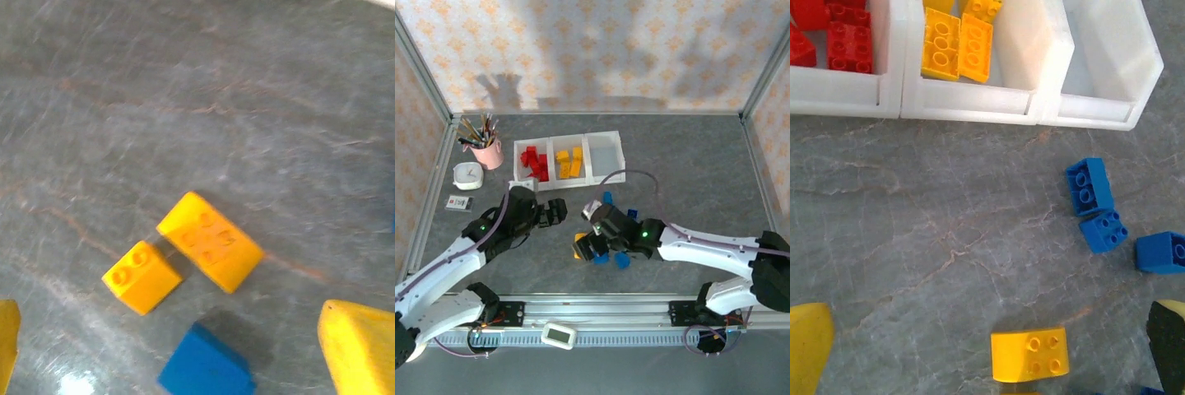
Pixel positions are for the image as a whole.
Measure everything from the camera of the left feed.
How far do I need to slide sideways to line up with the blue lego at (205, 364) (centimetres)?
Right by 1.9 cm.
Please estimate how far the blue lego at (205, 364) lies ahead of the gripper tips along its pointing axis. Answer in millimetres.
Approximately 43 mm.
